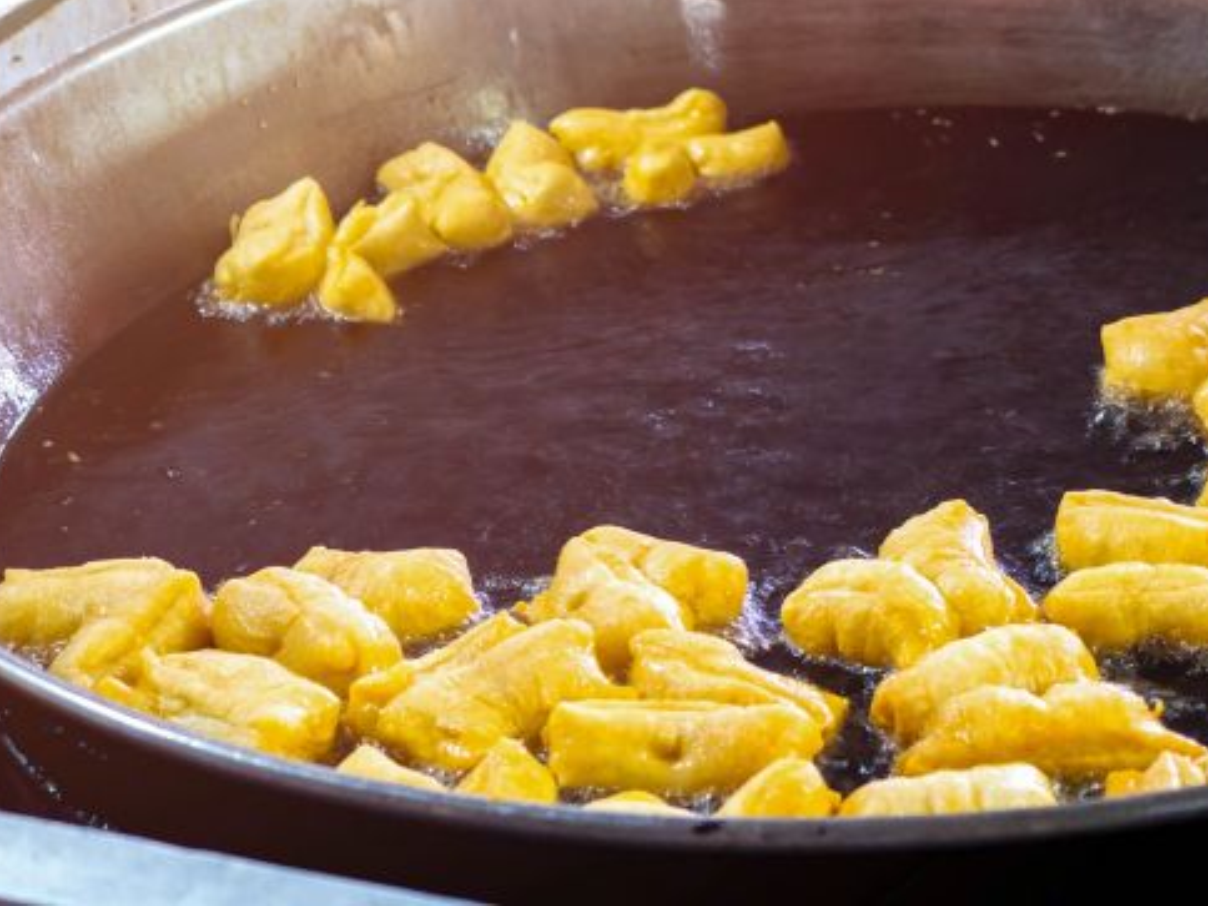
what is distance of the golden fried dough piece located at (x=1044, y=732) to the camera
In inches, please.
43.3 in
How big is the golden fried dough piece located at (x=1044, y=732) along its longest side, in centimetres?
9.1 cm
